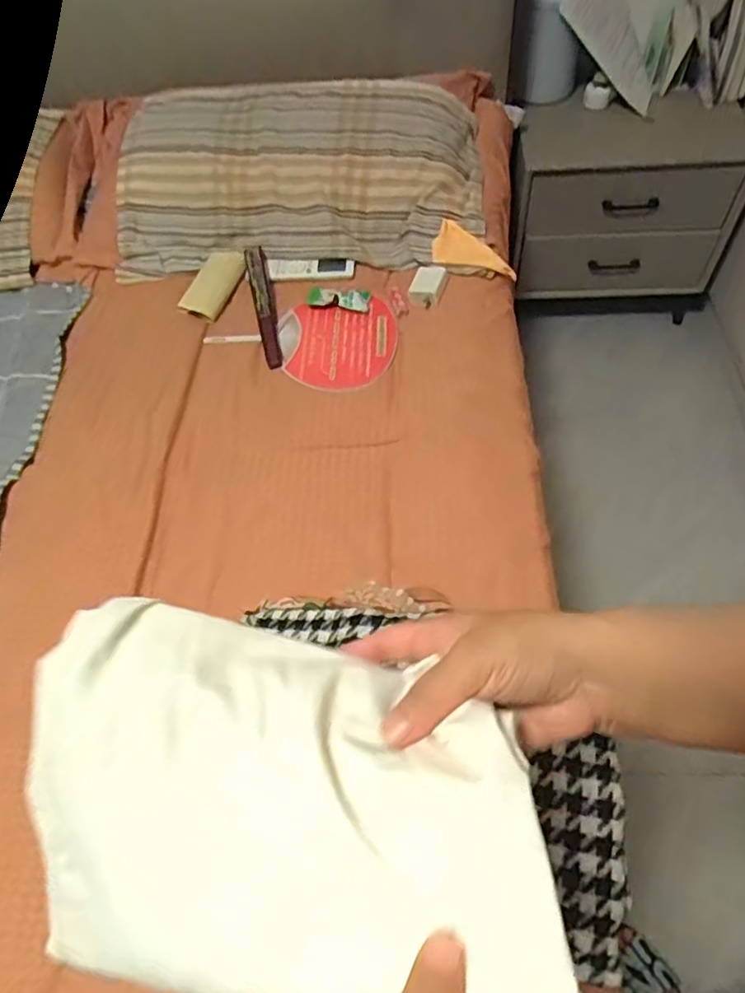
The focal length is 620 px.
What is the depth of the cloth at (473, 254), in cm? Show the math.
Edges: (431, 247), (515, 273)
Actual size ≈ 15.7 cm
Size in the image = sqrt((515 - 431)^2 + (273 - 247)^2) = 88 px
Depth = focal length * actual size / size in the image = 620 * 15.7 / 88 = 110.6 cm
